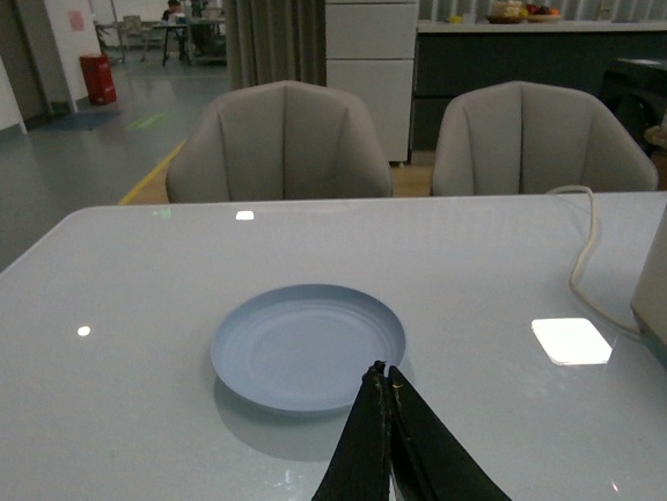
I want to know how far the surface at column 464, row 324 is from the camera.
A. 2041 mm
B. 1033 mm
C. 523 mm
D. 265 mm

C. 523 mm

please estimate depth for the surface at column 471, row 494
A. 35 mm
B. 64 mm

B. 64 mm

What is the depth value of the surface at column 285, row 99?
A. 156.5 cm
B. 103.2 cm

B. 103.2 cm

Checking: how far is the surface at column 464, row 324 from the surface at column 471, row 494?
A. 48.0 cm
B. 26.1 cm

A. 48.0 cm

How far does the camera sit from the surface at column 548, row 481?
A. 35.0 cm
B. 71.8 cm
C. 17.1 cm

A. 35.0 cm

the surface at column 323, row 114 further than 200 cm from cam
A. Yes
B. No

B. No

